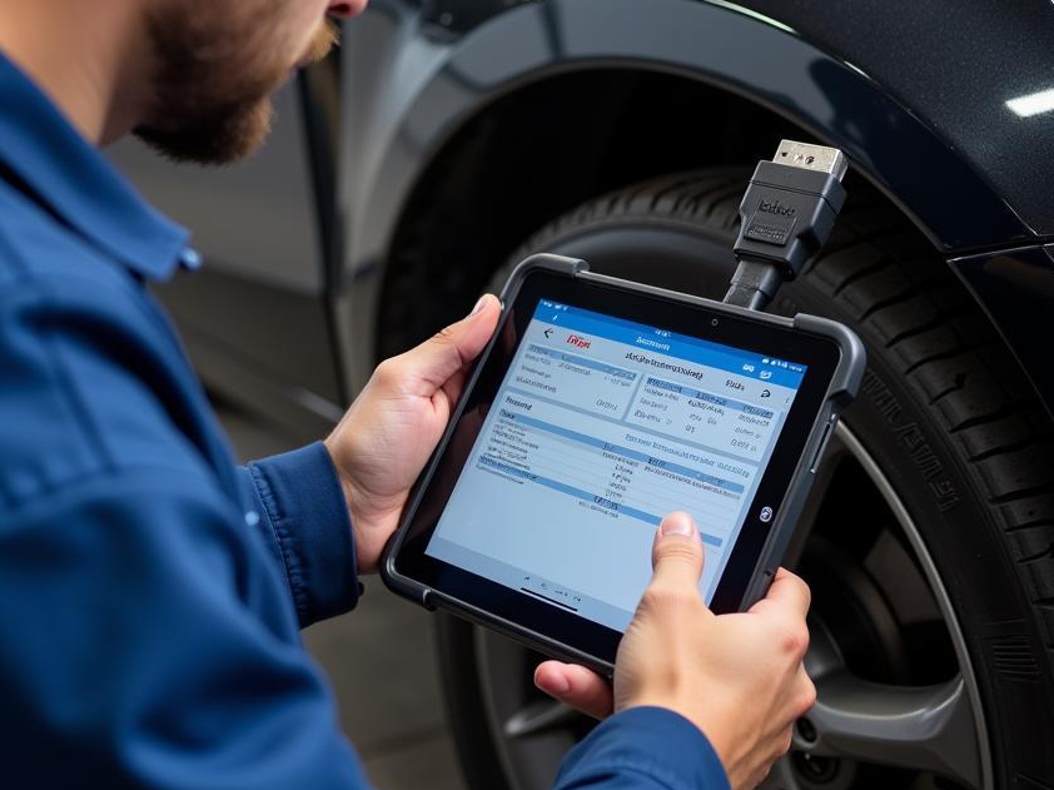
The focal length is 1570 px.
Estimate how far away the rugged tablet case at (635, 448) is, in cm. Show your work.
Edges: (703, 298), (553, 657)
Actual span ≈ 20.1 cm
Span in pixels = sqrt((703 - 553)^2 + (657 - 298)^2) = 389 px
Distance from the camera = focal length * actual span / span in pixels = 1570 * 20.1 / 389 = 81.1 cm
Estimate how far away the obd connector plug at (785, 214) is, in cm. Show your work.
Edges: (813, 145), (751, 310)
Actual span ≈ 9.9 cm
Span in pixels = sqrt((813 - 751)^2 + (310 - 145)^2) = 176 px
Distance from the camera = focal length * actual span / span in pixels = 1570 * 9.9 / 176 = 88.3 cm
